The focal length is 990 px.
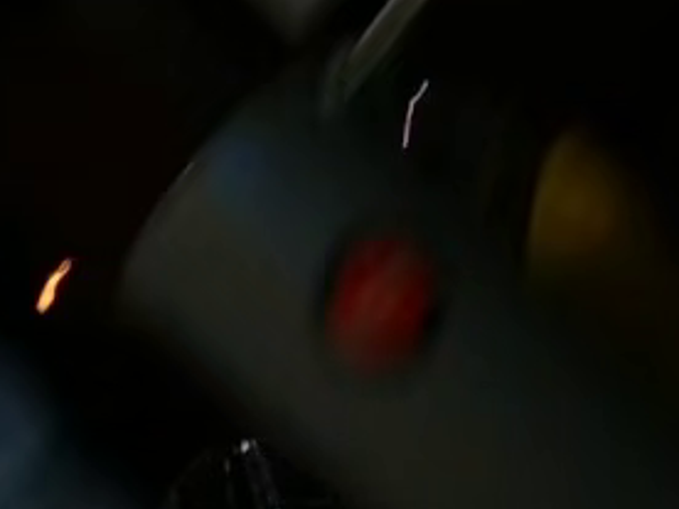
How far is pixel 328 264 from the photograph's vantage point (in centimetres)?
36.6

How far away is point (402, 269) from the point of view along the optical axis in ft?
1.211

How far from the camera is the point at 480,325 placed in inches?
14.73

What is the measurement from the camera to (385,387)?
1.197 feet

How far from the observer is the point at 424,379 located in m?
0.365

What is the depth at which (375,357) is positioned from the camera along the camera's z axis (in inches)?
14.34

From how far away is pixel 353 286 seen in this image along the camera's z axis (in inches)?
14.38

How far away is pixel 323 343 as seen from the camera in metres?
0.366

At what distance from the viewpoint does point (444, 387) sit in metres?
0.366
